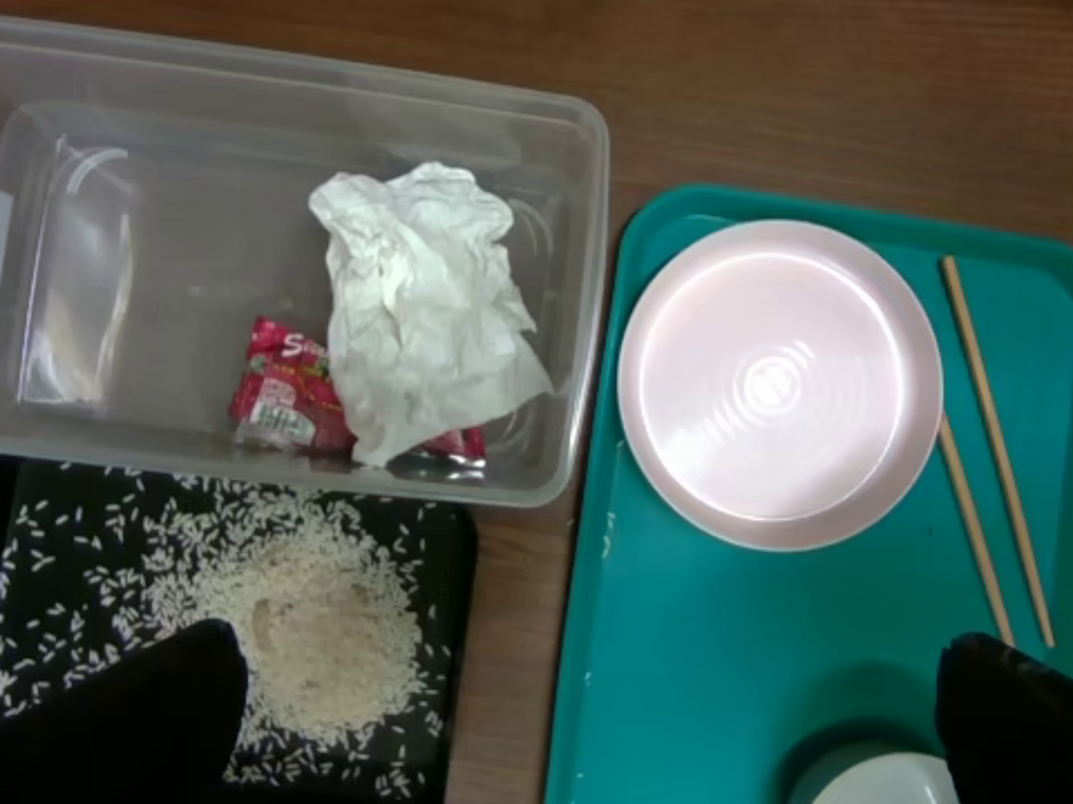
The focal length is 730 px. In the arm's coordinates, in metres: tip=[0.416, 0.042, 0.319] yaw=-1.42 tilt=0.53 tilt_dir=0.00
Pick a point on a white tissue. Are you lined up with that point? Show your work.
White tissue: at (437, 369)
Where the gripper would land: (542, 501)
Error right in the picture ≈ -0.056 m
Error up in the picture ≈ 0.070 m
Picture right, in the arm's axes = (cos(yaw), sin(yaw)) = (cos(-1.42), sin(-1.42)) = (0.150, -0.989)
Picture up, in the arm's axes = (-sin(yaw), cos(yaw)) = (0.989, 0.150)
Move = error right × picture right + error up × picture up = -0.056 × (0.150, -0.989) + 0.070 × (0.989, 0.150) = (0.061, 0.066) m
Target = tip + move = (0.416, 0.042) + (0.061, 0.066) = (0.477, 0.108) m
Length of the move = √(0.061² + 0.066²) = 0.090 m
Lined up (within 0.02 m)? 0.090 ≥ 0.02, so no
